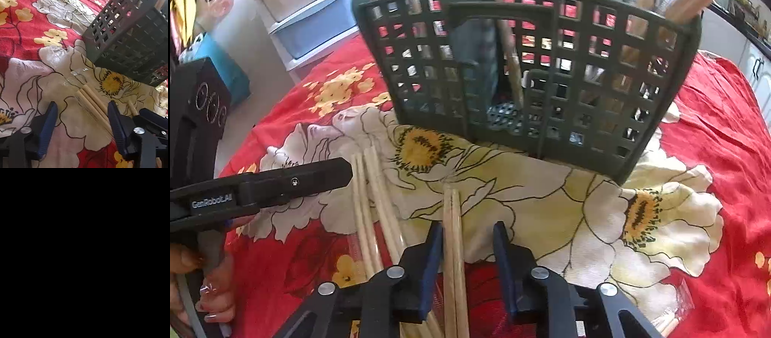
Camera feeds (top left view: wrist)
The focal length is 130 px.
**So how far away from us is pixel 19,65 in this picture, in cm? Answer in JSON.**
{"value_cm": 9.5}

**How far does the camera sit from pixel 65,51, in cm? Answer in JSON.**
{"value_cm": 13.4}

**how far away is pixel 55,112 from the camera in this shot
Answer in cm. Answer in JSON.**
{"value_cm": 10.5}

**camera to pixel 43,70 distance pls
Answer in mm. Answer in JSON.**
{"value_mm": 115}

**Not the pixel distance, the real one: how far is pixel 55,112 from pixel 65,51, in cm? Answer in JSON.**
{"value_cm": 6.4}

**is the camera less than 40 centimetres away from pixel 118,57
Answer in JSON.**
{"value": true}

